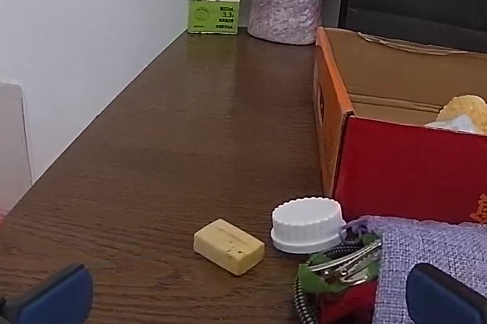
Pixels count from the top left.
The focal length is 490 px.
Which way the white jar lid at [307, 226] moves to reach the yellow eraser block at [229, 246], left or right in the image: left.
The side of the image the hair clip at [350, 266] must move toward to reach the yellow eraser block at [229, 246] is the left.
